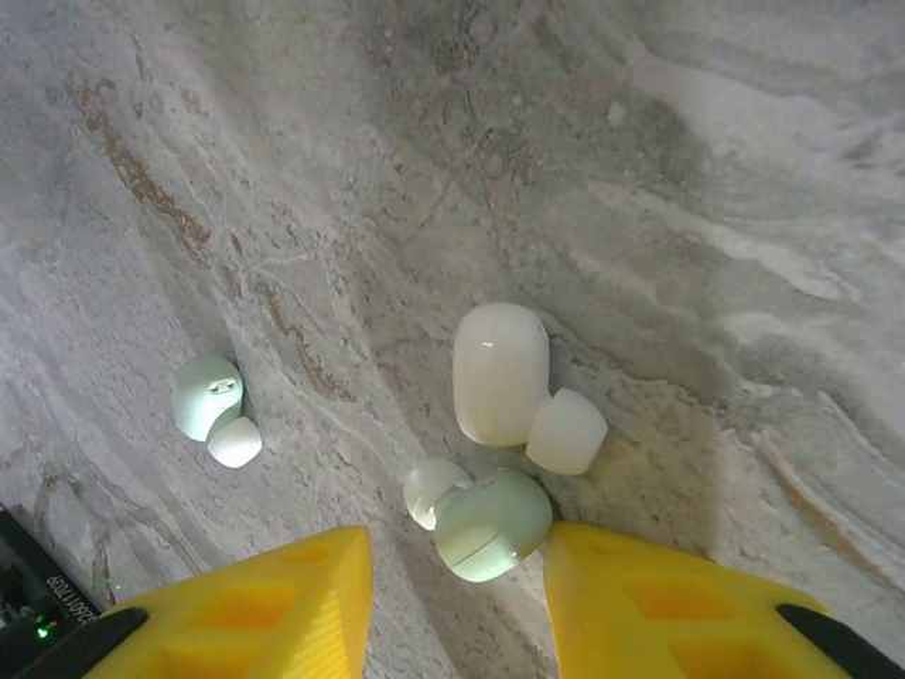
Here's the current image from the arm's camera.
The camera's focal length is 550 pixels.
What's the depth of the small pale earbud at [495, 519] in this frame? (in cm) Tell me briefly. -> From the lens, the small pale earbud at [495, 519] is about 8.7 centimeters away.
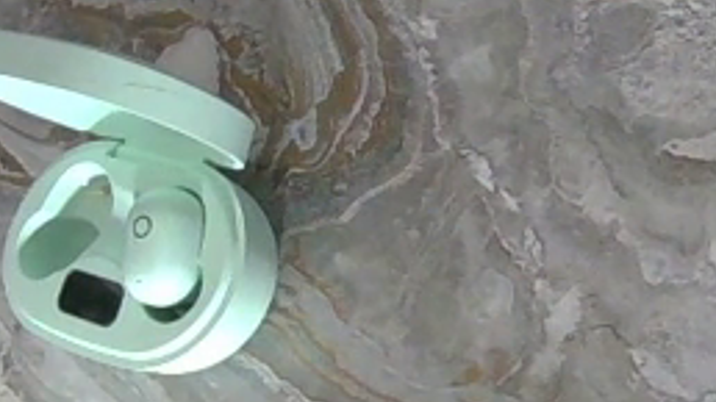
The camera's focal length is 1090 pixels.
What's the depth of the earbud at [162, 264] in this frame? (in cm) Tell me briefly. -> From the lens, the earbud at [162, 264] is about 19.1 centimeters away.
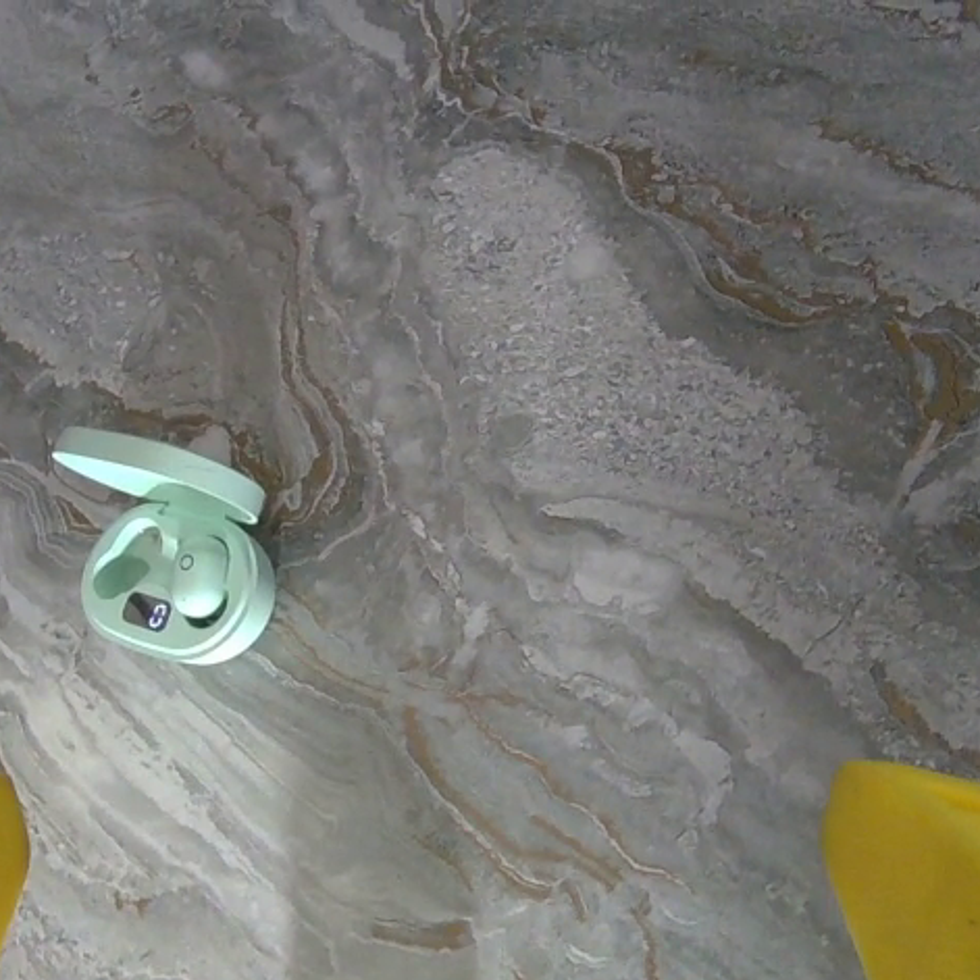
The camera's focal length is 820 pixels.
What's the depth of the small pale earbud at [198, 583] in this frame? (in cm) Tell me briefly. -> From the lens, the small pale earbud at [198, 583] is about 20.9 centimeters away.
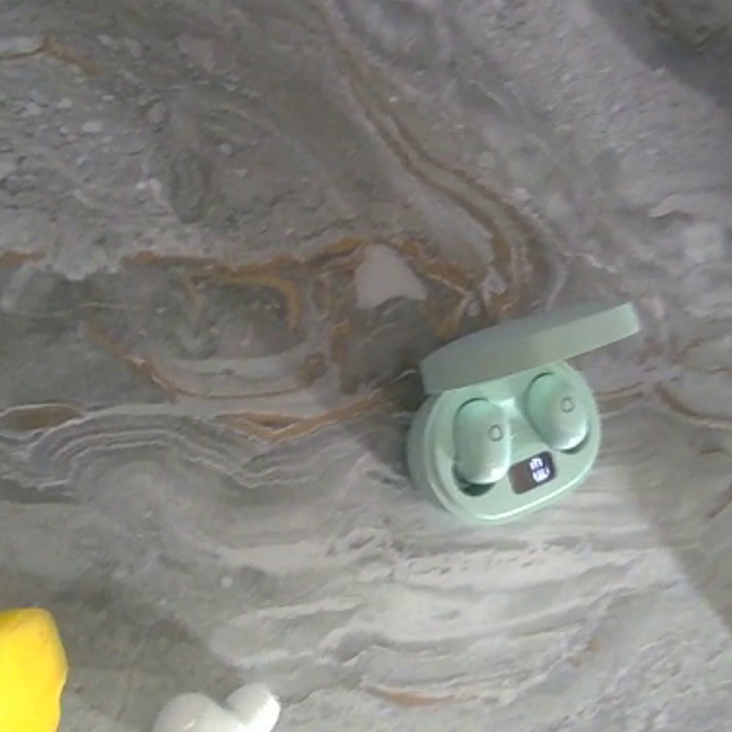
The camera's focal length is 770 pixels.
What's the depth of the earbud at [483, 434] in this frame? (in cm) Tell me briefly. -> From the lens, the earbud at [483, 434] is about 19.7 centimeters away.
